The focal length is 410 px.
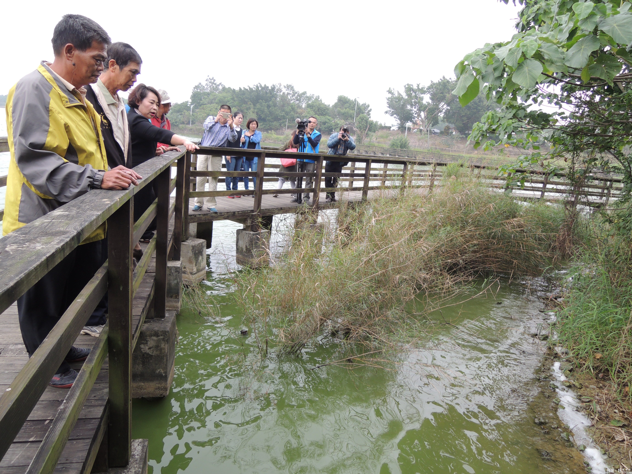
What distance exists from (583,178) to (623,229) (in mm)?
2544

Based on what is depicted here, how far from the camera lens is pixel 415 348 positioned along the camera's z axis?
149 inches

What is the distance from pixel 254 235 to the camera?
588cm

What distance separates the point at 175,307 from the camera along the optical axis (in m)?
4.05

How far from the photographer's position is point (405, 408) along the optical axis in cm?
298

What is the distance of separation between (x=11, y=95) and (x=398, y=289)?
3.08 m

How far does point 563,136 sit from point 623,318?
3.24 meters

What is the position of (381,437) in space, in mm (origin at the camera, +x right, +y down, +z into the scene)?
(424, 1307, 2684)

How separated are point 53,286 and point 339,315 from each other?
7.81 ft

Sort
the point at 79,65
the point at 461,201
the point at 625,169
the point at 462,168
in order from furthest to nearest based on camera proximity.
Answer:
the point at 462,168 > the point at 461,201 > the point at 625,169 > the point at 79,65

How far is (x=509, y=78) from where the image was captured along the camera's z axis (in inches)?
108

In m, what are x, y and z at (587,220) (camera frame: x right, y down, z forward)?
(4.38, -0.27, 6.64)

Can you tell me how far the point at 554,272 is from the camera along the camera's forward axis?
6078 millimetres

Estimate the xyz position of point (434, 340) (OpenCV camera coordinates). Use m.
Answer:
(1.14, 1.00, 3.97)

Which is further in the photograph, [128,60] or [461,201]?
[461,201]

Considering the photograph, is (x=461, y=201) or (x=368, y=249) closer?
(x=368, y=249)

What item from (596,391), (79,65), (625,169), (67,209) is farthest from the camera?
(625,169)

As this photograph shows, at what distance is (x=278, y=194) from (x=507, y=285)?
14.2 ft

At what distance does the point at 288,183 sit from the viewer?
35.8ft

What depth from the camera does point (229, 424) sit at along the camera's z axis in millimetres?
2682

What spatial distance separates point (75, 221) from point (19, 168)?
64 centimetres

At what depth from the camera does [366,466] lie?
2447 mm

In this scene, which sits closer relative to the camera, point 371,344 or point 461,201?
point 371,344
